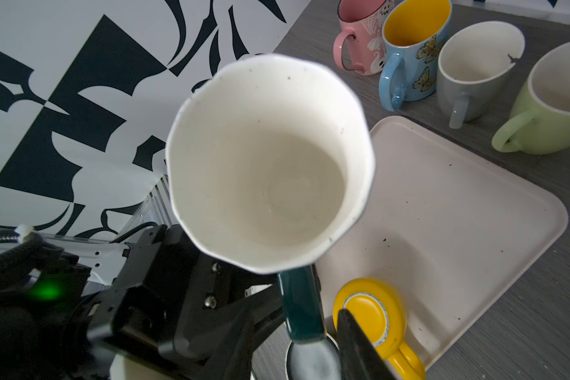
[request] If this photo were flipped vertically, which side of the yellow mug seen at 368,297 would the handle seen at 525,117 appear on, right or left?
[reply] Right.
[request] If this image were rotated 180 degrees, on which side of the teal mug seen at 415,28 would the handle seen at 525,117 be, left or right?
[reply] Left.
[request] Suppose a depth sensor's output is colored so far things are bright and near things are dark. Which of the handle seen at 525,117 or the teal mug seen at 415,28 shows up brighter?
[reply] The teal mug.
[request] If the only one of the handle seen at 525,117 and the teal mug seen at 415,28 left unmoved is the one nearest the lens, is the handle seen at 525,117 left unmoved?
[reply] Yes.
